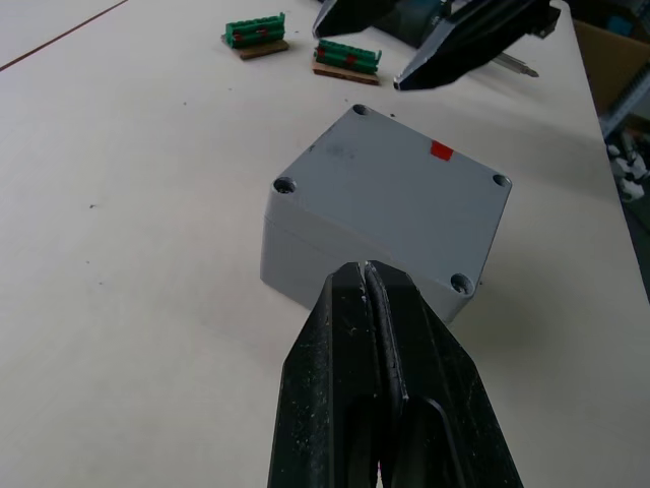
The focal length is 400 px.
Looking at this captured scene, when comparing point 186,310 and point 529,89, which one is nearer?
point 186,310

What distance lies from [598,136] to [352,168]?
0.279 metres

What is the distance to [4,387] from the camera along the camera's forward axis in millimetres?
129

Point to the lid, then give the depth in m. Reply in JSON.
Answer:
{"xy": [392, 188], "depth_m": 0.149}

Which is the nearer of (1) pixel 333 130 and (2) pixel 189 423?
(2) pixel 189 423

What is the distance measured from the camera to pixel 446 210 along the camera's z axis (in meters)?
0.148

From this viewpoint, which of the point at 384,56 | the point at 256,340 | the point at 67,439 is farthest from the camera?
the point at 384,56

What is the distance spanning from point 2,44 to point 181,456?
25.7cm

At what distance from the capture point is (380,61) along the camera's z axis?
32.0 cm

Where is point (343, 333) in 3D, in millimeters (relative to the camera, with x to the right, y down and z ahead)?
(3, 16, 68)

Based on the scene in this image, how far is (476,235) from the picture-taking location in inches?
5.63

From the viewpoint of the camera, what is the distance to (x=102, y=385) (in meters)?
0.137

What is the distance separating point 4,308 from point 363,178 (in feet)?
0.459

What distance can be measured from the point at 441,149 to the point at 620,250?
15.3 centimetres

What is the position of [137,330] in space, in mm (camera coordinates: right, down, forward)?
(-72, 34, 152)

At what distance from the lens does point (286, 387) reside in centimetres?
6.7

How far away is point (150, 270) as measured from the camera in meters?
0.168

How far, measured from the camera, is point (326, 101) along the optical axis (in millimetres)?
271
